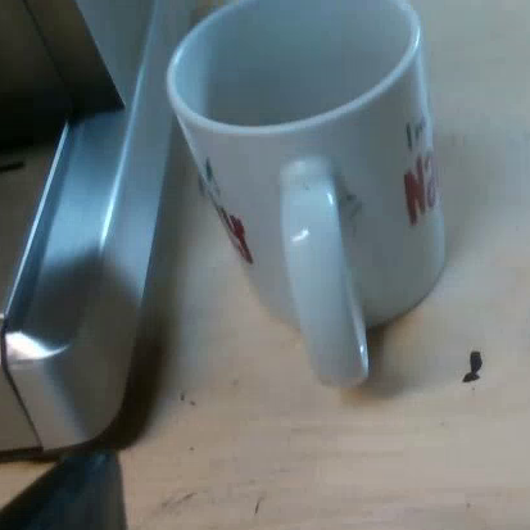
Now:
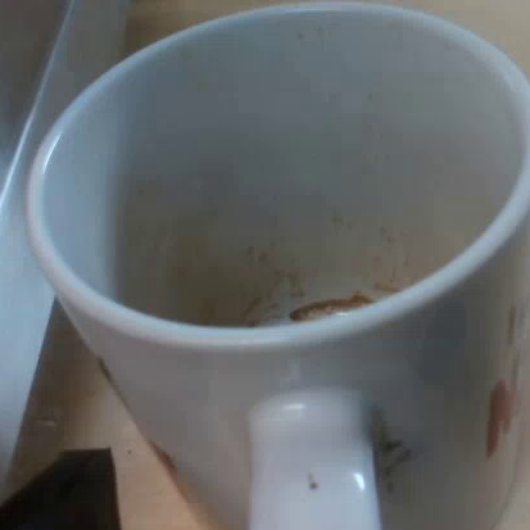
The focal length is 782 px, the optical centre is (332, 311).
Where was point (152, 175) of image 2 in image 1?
[223, 82]
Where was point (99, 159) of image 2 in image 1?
[197, 71]
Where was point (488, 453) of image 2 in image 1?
[411, 222]
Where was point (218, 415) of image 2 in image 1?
[264, 180]
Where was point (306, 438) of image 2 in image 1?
[304, 176]
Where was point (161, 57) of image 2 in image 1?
[226, 16]
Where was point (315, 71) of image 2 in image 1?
[310, 20]
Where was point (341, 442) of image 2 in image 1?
[320, 177]
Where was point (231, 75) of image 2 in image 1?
[264, 24]
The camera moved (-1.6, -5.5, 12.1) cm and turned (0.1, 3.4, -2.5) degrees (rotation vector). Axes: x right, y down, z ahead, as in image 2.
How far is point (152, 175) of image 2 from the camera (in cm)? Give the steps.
Match in image 1: (223, 82)
Lens distortion: small
With the camera's turn undone = (223, 82) rotated by (-0.1, -3.4, 2.5) degrees = (186, 76)
Shift in y = 76 - 175 = -99 px
Pixels from centre = 76 - 311 = -235 px
Depth = (focal length * move down - pixels from centre * move ahead) / shift = (782 * (-5.5) - (-235) * 12.1) / (-99) = (-4301 - (-2843.5)) / (-99) = -1457.5 / (-99) = 14.7 cm
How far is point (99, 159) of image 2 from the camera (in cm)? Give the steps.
Match in image 1: (197, 71)
Lens distortion: small
With the camera's turn undone = (197, 71) rotated by (-0.1, -3.4, 2.5) degrees = (160, 63)
Shift in y = 63 - 159 = -96 px
Pixels from centre = 63 - 311 = -248 px
Depth = (focal length * move down - pixels from centre * move ahead) / shift = (782 * (-5.5) - (-248) * 12.1) / (-96) = (-4301 - (-3000.8)) / (-96) = -1300.2 / (-96) = 13.5 cm
